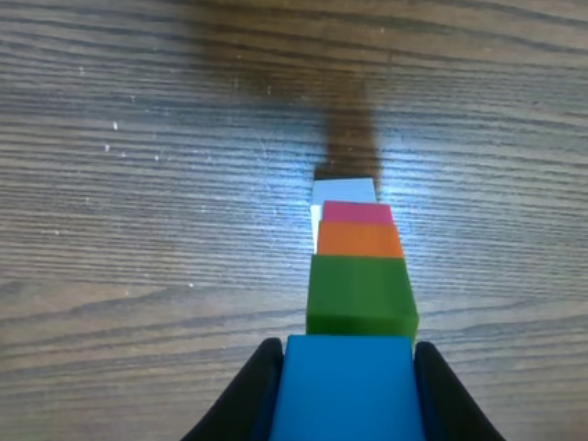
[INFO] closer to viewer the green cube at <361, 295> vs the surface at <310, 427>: The surface at <310, 427>.
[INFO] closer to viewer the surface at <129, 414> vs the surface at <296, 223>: The surface at <296, 223>.
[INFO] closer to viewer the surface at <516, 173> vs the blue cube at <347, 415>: The blue cube at <347, 415>.
